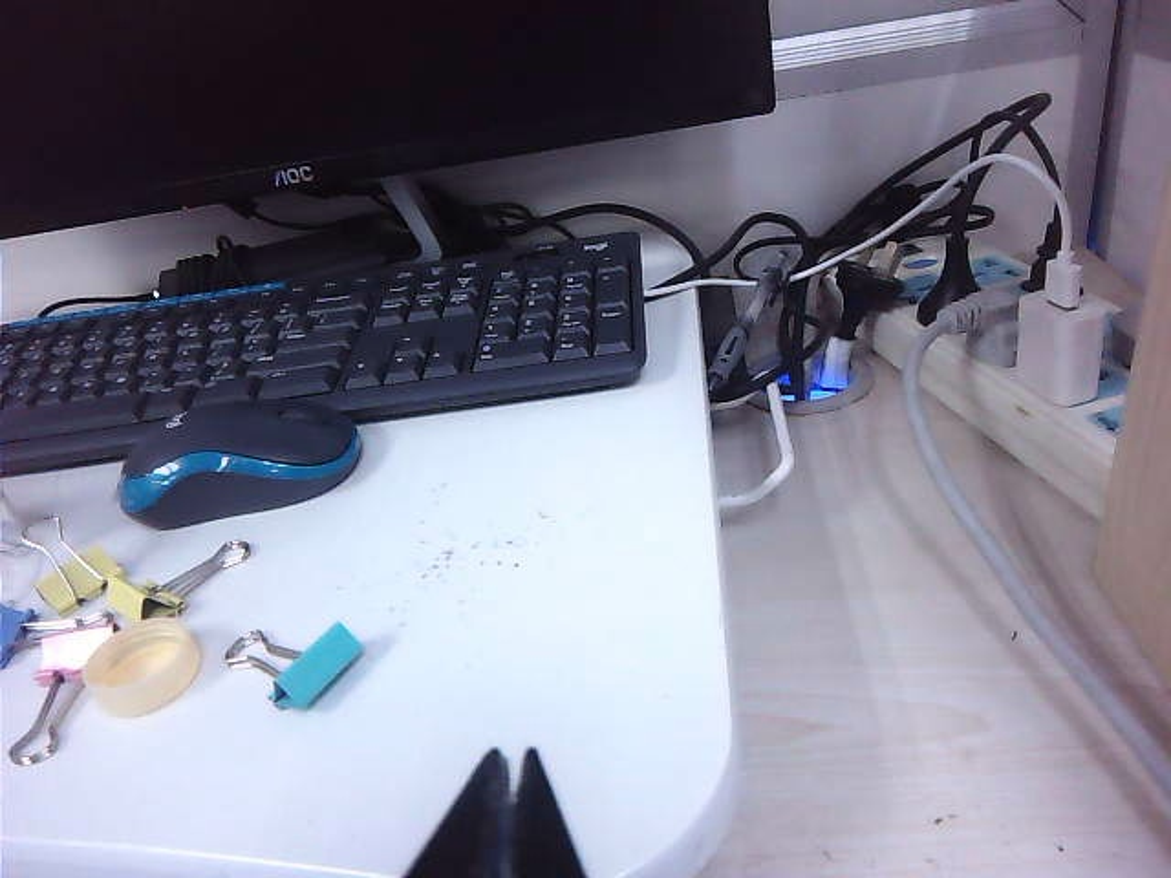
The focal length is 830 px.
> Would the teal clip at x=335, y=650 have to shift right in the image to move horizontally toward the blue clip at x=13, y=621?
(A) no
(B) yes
(A) no
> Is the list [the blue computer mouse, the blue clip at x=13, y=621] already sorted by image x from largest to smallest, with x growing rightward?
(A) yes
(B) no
(A) yes
